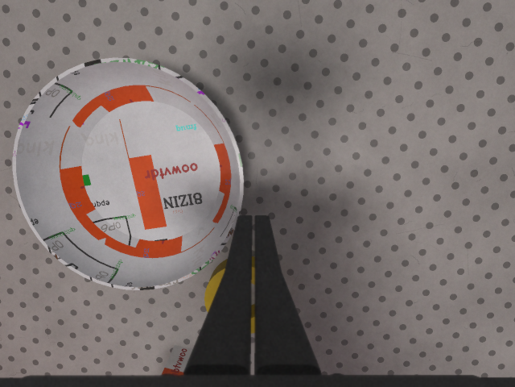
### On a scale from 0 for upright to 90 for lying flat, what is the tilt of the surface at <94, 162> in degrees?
90

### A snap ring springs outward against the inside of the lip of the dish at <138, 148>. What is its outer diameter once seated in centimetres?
14.2

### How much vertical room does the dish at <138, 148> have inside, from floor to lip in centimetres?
3.9

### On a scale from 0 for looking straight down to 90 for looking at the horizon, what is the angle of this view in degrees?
11

